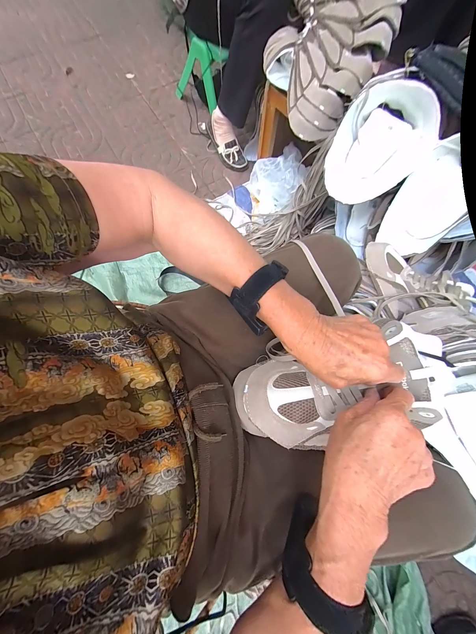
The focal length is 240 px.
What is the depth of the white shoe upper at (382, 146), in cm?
50.2
